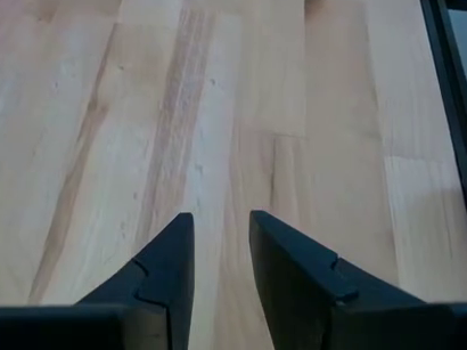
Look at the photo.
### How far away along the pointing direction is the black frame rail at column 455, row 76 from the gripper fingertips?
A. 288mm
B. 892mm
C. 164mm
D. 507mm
C

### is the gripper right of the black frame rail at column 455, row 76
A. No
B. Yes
A

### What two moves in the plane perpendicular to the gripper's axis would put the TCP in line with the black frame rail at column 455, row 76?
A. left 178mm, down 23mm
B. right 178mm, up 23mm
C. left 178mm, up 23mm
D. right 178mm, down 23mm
B

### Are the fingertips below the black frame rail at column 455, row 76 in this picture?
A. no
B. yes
B

